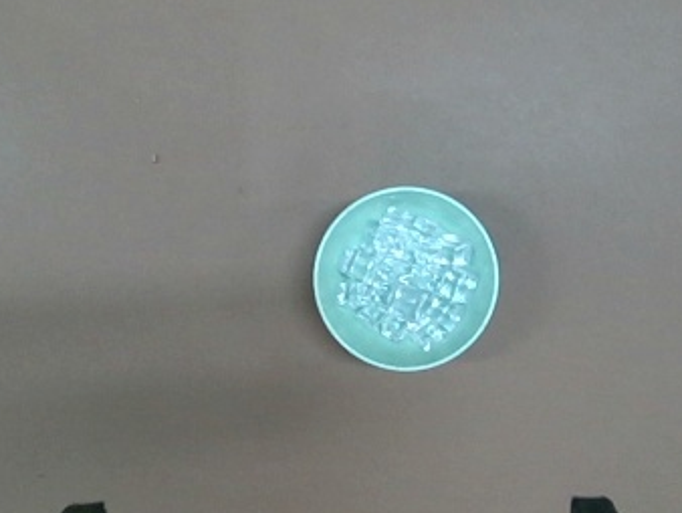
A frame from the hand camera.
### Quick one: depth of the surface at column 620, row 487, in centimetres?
62.3

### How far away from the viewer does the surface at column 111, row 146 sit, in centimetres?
62.9

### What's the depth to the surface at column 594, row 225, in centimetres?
60.5

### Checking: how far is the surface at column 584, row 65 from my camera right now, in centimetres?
59.5

